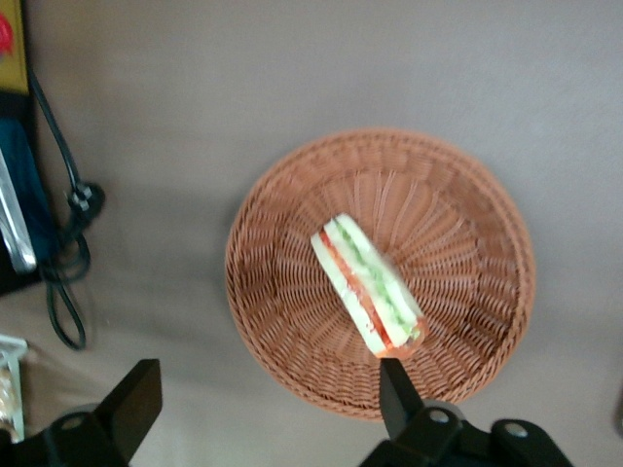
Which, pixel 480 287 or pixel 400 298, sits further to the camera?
pixel 480 287

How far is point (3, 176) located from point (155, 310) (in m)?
0.214

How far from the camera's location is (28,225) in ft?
1.351

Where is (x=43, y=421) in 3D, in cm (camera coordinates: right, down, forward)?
(-39.9, 27.0, 55.5)

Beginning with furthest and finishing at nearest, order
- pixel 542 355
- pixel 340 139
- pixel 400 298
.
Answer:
pixel 542 355
pixel 340 139
pixel 400 298

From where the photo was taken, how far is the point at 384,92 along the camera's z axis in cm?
36.9

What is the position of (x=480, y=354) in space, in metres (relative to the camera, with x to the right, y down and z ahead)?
(0.163, 0.114, 0.368)

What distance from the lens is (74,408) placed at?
0.537 meters

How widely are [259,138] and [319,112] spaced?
70mm

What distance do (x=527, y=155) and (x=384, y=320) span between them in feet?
0.705

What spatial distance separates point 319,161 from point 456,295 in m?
0.195

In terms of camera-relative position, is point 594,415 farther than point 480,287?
Yes

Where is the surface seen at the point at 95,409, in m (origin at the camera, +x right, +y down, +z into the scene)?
(-0.066, 0.051, 0.113)

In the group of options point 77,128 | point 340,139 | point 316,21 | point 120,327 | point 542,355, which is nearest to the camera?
point 340,139

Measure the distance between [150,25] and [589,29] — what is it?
16.53 inches

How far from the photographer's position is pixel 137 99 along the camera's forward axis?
0.416 meters

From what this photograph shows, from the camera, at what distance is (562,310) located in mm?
388

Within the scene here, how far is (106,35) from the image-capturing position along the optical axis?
15.98 inches

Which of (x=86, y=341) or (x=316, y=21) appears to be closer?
(x=316, y=21)

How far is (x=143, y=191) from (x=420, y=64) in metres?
0.330

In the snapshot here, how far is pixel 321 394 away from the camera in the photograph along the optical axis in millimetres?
403

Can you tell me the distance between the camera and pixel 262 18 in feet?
1.227

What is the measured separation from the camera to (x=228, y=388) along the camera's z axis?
484 millimetres
